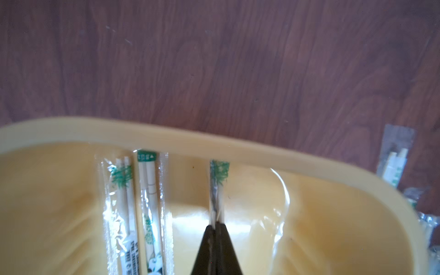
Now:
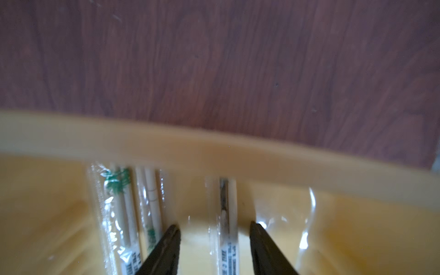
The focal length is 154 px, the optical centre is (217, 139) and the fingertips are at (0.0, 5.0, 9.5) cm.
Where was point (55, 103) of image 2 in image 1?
[69, 107]
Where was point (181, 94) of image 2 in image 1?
[179, 105]
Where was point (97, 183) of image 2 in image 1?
[104, 177]
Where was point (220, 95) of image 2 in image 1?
[211, 107]
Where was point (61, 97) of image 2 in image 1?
[75, 103]
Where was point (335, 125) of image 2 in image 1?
[303, 133]
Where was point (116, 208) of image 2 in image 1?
[119, 200]
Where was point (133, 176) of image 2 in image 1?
[136, 172]
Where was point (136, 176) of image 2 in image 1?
[139, 172]
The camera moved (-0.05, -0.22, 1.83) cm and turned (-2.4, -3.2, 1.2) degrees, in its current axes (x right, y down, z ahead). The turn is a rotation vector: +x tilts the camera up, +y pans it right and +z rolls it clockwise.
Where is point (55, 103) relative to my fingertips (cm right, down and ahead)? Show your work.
Same point in image 1: (69, 107)
Lens distortion: small
Corrected for the turn = (69, 107) rotated by (2.4, 3.2, -1.2) degrees = (83, 105)
Parallax in x = 83 - 55 = 28 px
Pixels from centre = 83 - 217 = -134 px
Depth = (focal length × move right - pixels from centre × move ahead) / parallax = (154 × (-0.05) - (-134) × 1.83) / 28 = (-7.7 - (-245.22)) / 28 = 237.52 / 28 = 8.5 cm
Right of the camera = (x - centre x) × depth / focal length = (55 - 217) × 8.5 / 154 = -8.9 cm
Down from the camera = (y - centre y) × depth / focal length = (103 - 139) × 8.5 / 154 = -2.0 cm
From the fingertips = (right, down, depth) - fingertips = (-8.9, -2.0, 8.5) - (0.0, 5.0, 9.5) = (-8.9, -7.0, -1.0) cm
Between the fingers? no
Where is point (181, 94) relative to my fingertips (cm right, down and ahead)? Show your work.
Same point in image 1: (179, 105)
Lens distortion: small
Corrected for the turn = (179, 105) rotated by (2.4, 3.2, -1.2) degrees = (187, 99)
Parallax in x = 187 - 181 = 6 px, too small to triangulate
Depth by eye ≈ 8.4 cm
Right of the camera ≈ -2.0 cm
Down from the camera ≈ -2.3 cm
From the fingertips = (right, down, depth) - fingertips = (-2.0, -2.3, 8.4) - (0.0, 5.0, 9.5) = (-2.0, -7.3, -1.1) cm
Between the fingers? no
